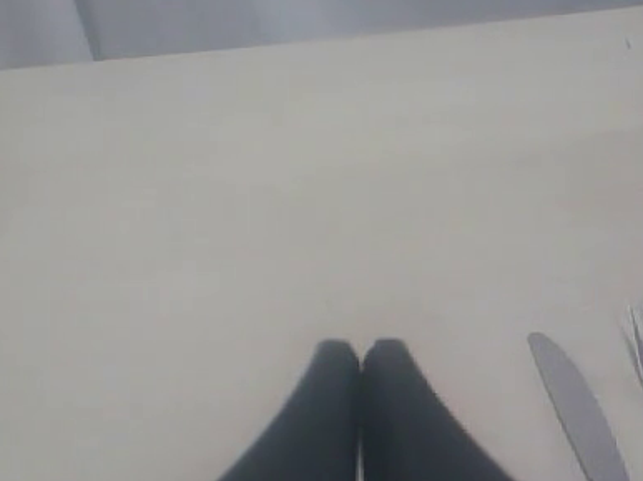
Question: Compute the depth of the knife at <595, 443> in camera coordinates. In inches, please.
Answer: 12.6 in.

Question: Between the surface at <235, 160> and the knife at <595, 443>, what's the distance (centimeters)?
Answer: 30.2 cm.

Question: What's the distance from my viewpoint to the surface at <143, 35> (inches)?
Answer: 32.7 in.

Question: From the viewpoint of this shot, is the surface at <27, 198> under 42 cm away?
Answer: No.

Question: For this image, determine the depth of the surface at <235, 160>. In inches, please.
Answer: 21.1 in.

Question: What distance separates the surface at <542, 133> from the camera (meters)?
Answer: 0.515 m.

